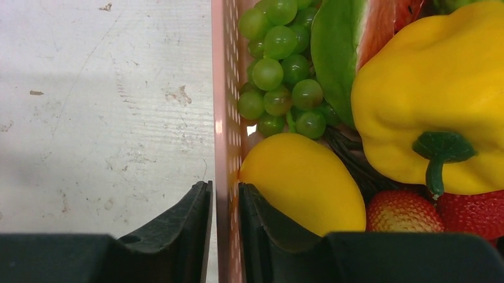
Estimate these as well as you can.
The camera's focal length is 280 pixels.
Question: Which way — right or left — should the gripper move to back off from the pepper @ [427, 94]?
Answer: left

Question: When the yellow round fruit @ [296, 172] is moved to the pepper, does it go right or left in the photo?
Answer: right

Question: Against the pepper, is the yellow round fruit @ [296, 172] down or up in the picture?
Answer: down

